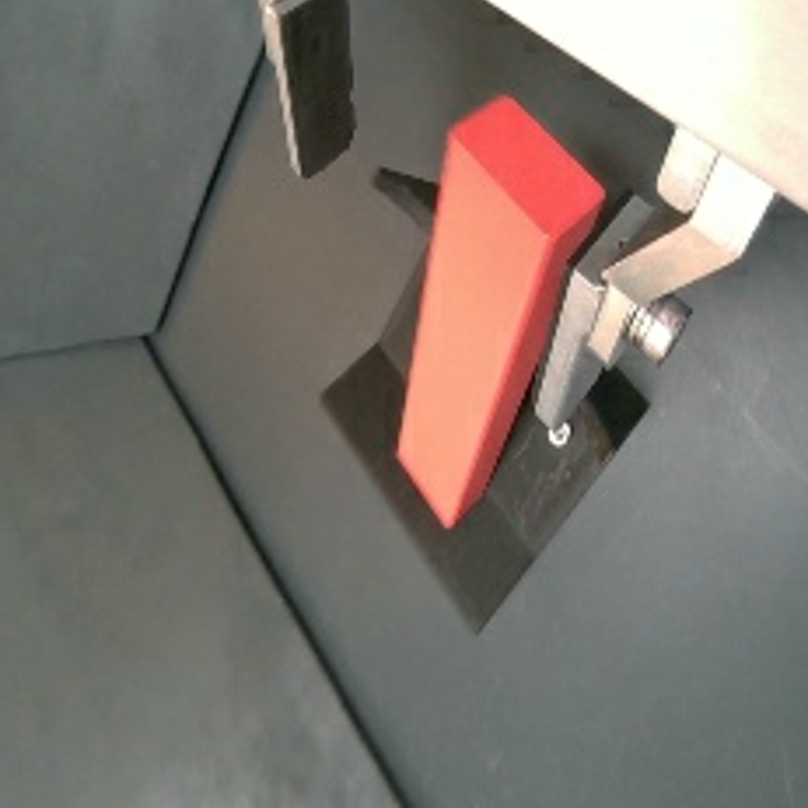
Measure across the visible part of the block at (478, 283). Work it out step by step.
Real span ≈ 14.7 cm
Edge pixels: (406, 465), (541, 127)
Span in the image = √((541 − 406)² + (465 − 127)²) = 364 px
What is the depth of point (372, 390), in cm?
29.5
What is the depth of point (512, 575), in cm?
26.1
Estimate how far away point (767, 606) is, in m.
0.221
